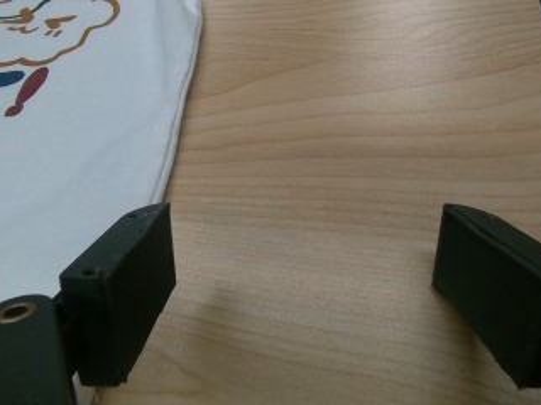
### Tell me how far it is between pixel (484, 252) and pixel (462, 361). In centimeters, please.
4.2 cm.

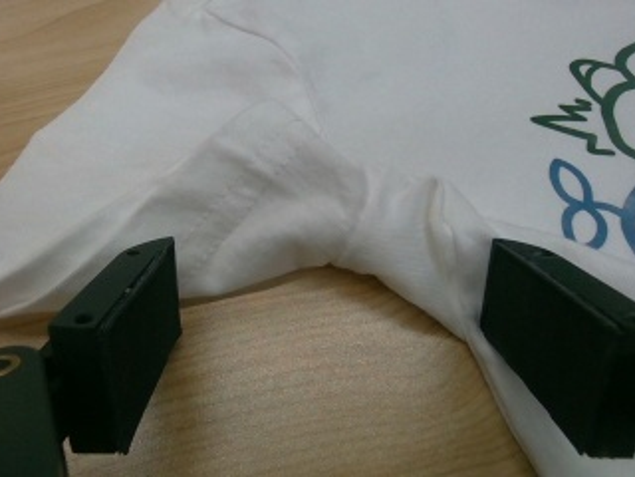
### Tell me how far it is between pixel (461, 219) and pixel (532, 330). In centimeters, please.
2.8 cm.

